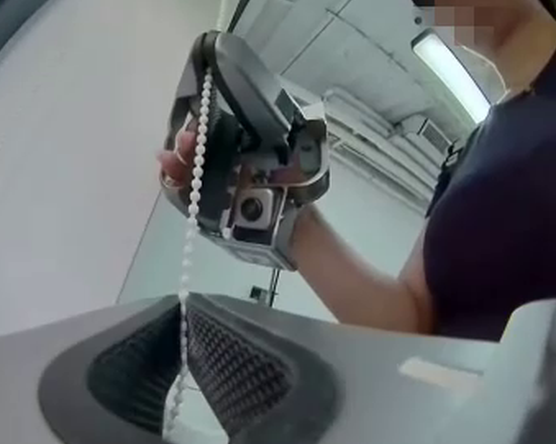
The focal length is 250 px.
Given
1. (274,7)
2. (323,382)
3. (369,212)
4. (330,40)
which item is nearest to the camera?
(323,382)

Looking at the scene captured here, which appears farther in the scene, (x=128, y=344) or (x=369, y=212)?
(x=369, y=212)

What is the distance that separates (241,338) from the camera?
0.080 m

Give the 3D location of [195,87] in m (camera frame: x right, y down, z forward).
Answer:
(-0.045, -0.081, 0.130)

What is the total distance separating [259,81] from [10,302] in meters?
0.257

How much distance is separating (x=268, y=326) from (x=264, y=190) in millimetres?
108

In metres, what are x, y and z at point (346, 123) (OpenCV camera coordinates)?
(0.627, -0.814, 2.129)

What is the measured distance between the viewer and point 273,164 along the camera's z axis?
7.61 inches

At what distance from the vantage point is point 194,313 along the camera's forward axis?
0.098 meters

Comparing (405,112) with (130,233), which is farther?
(405,112)

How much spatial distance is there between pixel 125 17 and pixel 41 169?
0.208 metres

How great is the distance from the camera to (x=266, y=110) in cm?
14.2

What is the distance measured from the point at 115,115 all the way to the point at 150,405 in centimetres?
22.5

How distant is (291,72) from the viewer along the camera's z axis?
2.040 metres

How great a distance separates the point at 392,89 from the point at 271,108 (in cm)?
242.6

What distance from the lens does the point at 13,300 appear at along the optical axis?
0.127 meters

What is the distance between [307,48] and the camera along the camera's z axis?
176.2cm

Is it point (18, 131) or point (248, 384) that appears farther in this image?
point (18, 131)

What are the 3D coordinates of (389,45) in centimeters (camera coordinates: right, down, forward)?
(93.4, -123.9, 164.3)

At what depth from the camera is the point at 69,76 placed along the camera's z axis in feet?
0.505

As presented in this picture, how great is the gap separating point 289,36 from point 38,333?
2.187 meters

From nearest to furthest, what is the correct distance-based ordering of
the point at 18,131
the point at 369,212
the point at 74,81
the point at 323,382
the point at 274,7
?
the point at 323,382, the point at 18,131, the point at 74,81, the point at 274,7, the point at 369,212

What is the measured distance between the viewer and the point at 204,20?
240mm
